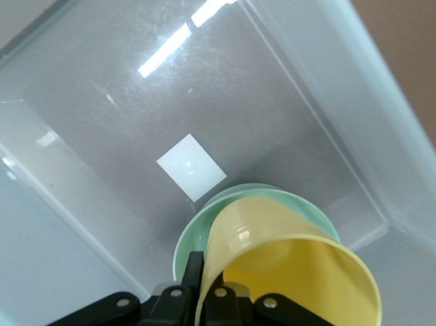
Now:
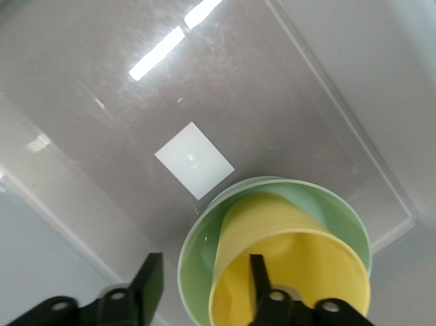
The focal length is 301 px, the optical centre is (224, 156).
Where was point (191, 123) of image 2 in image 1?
[189, 135]
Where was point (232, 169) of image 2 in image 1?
[225, 176]
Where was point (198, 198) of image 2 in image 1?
[194, 201]
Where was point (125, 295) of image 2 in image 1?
on the gripper
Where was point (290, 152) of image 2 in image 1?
[277, 162]
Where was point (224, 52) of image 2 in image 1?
[219, 73]
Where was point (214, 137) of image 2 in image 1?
[209, 148]
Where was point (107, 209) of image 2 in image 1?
[114, 208]
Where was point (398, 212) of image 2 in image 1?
[375, 218]
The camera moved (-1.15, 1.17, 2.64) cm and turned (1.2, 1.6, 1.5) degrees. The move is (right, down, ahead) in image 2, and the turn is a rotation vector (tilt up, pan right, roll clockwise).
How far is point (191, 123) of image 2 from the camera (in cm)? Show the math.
Same point in image 1: (189, 135)
Lens distortion: small
Corrected for the turn = (189, 135) rotated by (-1.2, -1.6, -1.5) degrees = (180, 142)
Parallax in y = 142 - 123 = 19 px
Pixels from centre = 142 - 156 = -14 px
Depth = (focal length * move down - pixels from centre * move ahead) / parallax = (301 * 1.17 - (-14) * 2.64) / 19 = (352.17 - (-36.96)) / 19 = 389.13 / 19 = 20.5 cm
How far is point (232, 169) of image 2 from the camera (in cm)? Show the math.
Same point in image 1: (225, 176)
Lens distortion: small
Corrected for the turn = (225, 176) rotated by (-1.2, -1.6, -1.5) degrees = (217, 182)
Parallax in x = 217 - 232 = -15 px
Pixels from centre = 217 - 224 = -7 px
Depth = (focal length * move right - pixels from centre * move ahead) / parallax = (301 * (-1.15) - (-7) * 2.64) / (-15) = (-346.15 - (-18.48)) / (-15) = -327.67 / (-15) = 21.8 cm
